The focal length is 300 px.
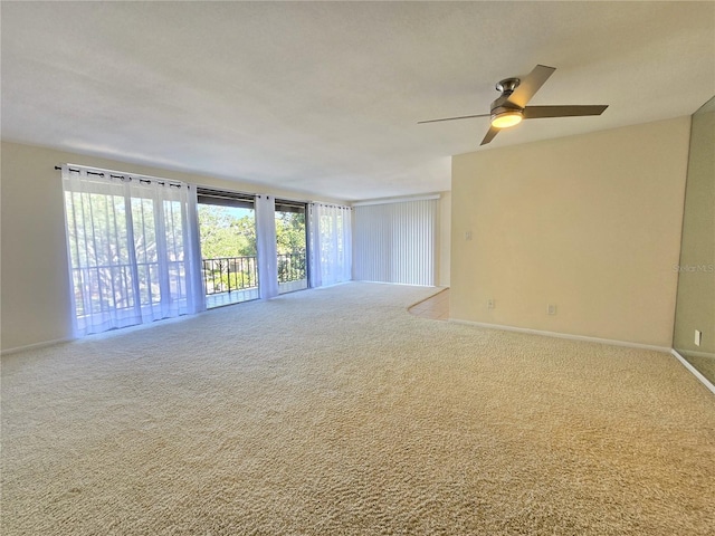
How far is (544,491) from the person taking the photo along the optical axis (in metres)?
1.40

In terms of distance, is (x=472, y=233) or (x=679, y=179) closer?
(x=679, y=179)

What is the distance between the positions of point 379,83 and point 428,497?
2.47 m

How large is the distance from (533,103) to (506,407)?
2.44m

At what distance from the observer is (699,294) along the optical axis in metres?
2.60

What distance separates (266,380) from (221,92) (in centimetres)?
229

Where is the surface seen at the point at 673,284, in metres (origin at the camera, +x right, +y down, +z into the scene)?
(3.14, 0.16, 2.98)

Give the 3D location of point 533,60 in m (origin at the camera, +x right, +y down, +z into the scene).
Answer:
(1.08, -1.28, 1.84)

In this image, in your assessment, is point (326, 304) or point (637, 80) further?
point (326, 304)

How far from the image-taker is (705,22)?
1558mm

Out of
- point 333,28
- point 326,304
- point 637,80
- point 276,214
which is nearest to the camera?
point 333,28

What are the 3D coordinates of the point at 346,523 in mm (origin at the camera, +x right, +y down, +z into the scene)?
(-45, 1075, 1260)

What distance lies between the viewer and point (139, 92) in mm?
2178

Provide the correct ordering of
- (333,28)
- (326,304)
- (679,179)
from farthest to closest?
(326,304) → (679,179) → (333,28)

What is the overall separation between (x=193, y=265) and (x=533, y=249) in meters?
4.89

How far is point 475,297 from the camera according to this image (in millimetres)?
4051

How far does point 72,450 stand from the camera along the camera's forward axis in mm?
1730

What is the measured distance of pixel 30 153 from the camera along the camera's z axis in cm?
334

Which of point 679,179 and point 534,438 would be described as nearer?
point 534,438

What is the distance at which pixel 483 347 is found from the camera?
3.25m

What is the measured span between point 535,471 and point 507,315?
2564 millimetres

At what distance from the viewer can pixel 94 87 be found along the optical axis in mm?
2107

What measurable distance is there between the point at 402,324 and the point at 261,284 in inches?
124
